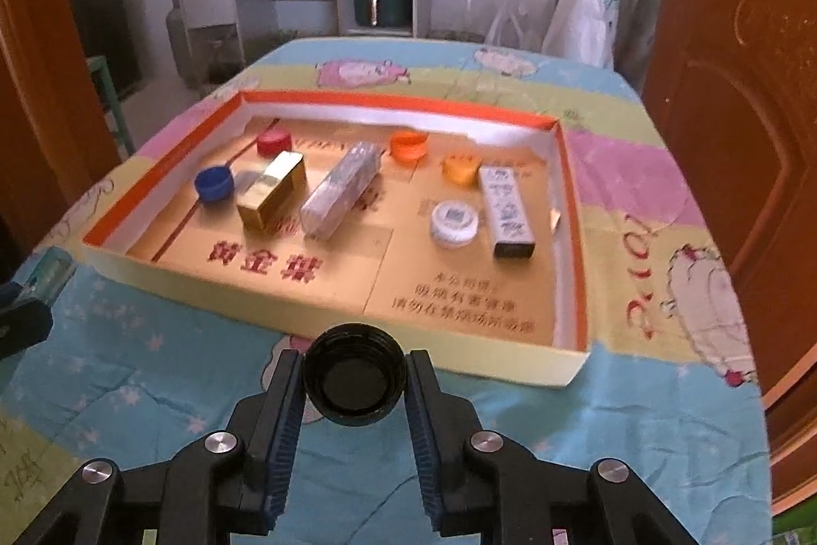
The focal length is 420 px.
The white cap has a width of 1.1 in.
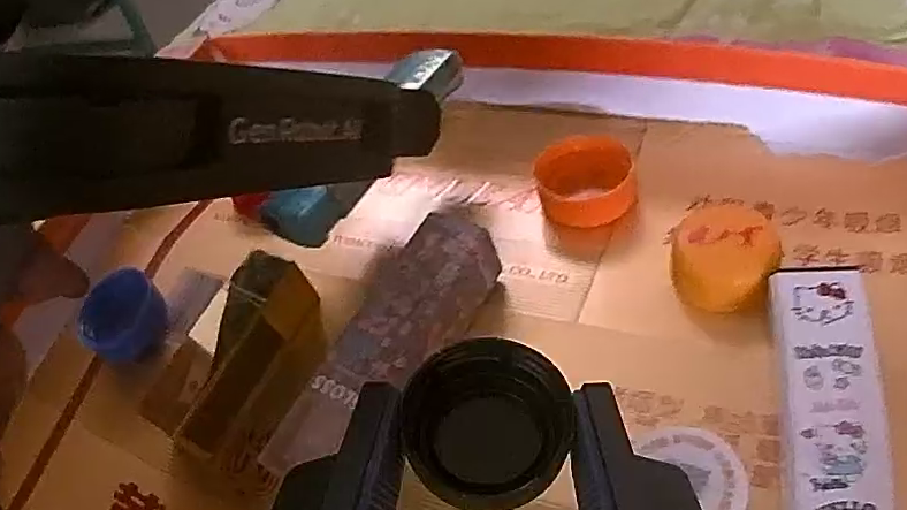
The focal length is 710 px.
The orange cap at pixel (585, 176) has a width of 1.1 in.
